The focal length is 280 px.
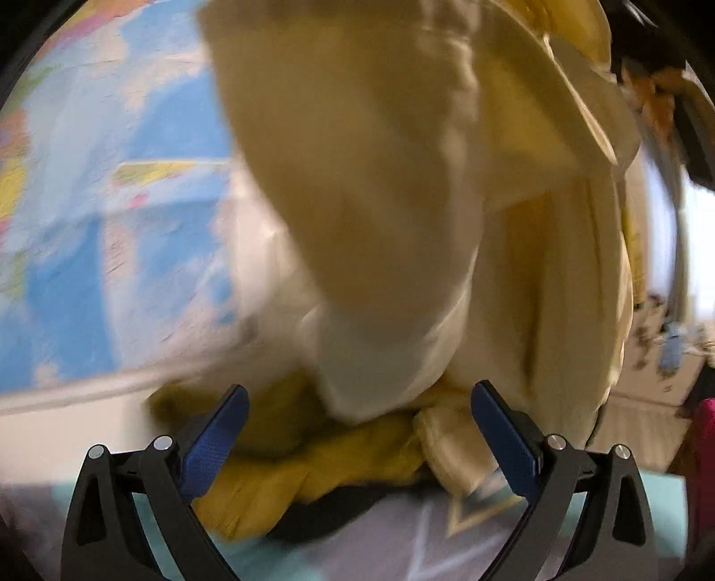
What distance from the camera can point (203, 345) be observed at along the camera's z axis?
10.64 inches

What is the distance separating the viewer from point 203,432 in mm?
74

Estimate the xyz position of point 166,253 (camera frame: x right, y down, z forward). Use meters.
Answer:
(-0.198, -0.049, 0.232)

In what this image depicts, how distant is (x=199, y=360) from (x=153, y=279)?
0.338ft

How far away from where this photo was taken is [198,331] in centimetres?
26.5

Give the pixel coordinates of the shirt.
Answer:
[402,214]

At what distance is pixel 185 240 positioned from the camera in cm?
24.3

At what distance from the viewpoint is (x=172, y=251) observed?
0.773 feet

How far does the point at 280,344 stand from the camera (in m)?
0.34

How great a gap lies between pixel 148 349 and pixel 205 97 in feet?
0.96

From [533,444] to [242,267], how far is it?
1.005 ft

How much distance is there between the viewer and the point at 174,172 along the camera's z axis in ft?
0.72

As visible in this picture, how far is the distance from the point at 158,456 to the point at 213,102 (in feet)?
1.13

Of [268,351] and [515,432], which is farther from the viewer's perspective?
[268,351]

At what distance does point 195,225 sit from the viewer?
248 millimetres

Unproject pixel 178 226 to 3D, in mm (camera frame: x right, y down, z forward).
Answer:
(-188, -78, 236)

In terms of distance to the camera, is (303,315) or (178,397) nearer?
(178,397)

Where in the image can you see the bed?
(402, 536)

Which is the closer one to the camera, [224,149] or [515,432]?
[515,432]
